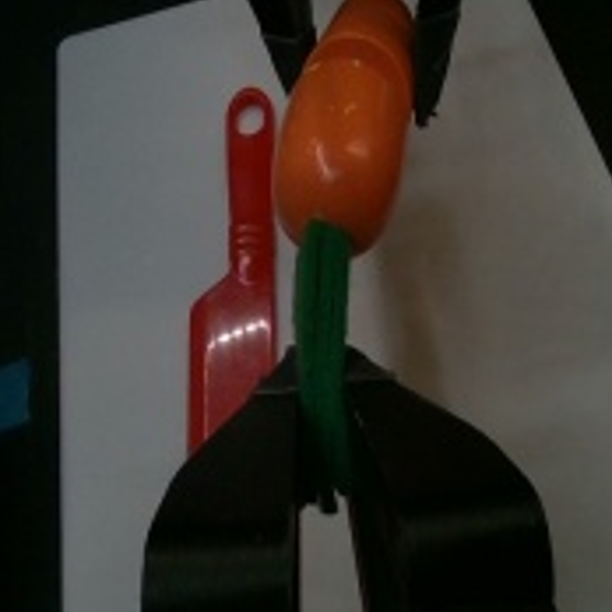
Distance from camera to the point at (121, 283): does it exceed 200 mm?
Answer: Yes.
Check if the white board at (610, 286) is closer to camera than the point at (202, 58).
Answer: Yes.
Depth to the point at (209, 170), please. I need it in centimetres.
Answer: Roughly 28.8 cm.
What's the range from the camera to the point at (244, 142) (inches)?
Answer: Approximately 11.1 in.
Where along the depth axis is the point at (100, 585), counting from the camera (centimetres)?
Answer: Approximately 22.2 cm.
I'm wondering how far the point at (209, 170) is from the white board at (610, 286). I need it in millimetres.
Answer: Close to 201 mm.
